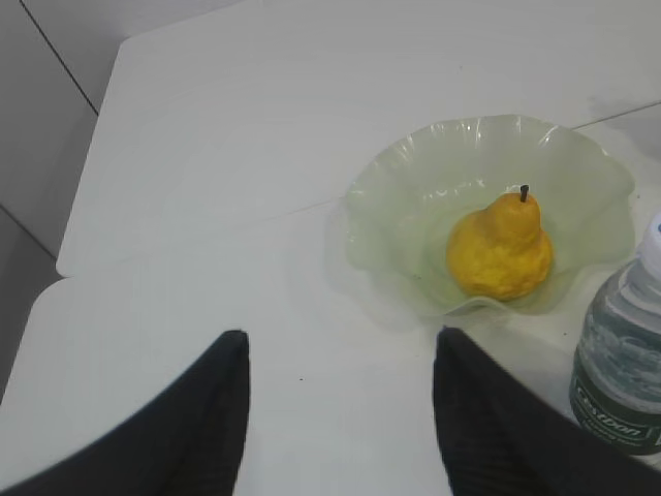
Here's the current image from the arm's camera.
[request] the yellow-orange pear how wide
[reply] Probably around 7.2 cm.
